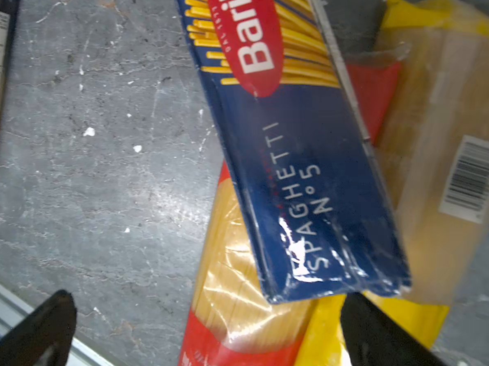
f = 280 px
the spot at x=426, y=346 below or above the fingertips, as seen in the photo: below
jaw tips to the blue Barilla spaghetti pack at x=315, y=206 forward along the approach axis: 4 centimeters
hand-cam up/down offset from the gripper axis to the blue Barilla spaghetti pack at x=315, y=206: 1 centimeter up
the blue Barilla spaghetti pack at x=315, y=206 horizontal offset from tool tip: 5 centimeters right
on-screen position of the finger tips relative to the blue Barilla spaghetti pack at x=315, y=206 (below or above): below
